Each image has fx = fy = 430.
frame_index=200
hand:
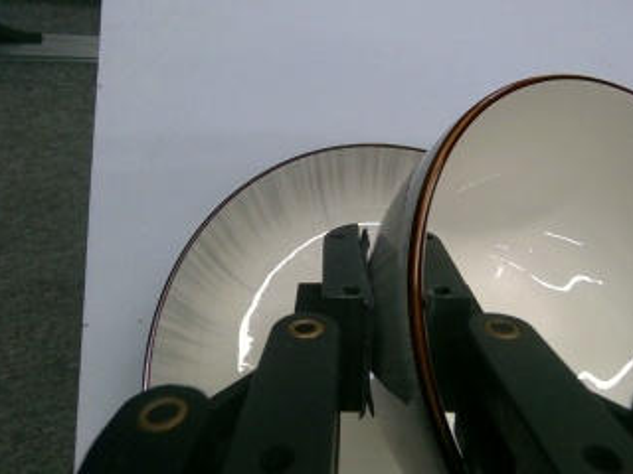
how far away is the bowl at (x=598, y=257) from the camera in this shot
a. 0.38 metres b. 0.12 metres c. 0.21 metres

b.

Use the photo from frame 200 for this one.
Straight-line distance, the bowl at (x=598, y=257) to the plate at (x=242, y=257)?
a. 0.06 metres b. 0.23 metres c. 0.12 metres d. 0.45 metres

c.

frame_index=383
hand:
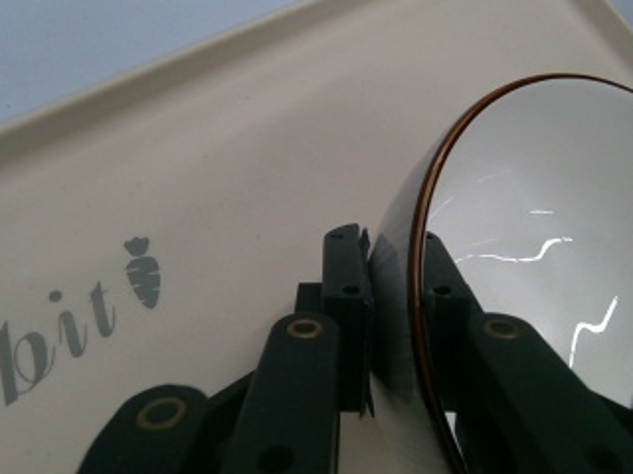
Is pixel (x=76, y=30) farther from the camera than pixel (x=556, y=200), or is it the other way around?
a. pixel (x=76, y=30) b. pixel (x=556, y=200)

a.

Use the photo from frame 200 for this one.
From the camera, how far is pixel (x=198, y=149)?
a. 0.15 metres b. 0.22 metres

b.

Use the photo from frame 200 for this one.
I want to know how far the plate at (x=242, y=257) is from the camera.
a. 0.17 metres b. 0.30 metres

a.

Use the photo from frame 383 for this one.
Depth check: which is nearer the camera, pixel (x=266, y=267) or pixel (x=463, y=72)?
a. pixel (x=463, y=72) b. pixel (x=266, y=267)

b.

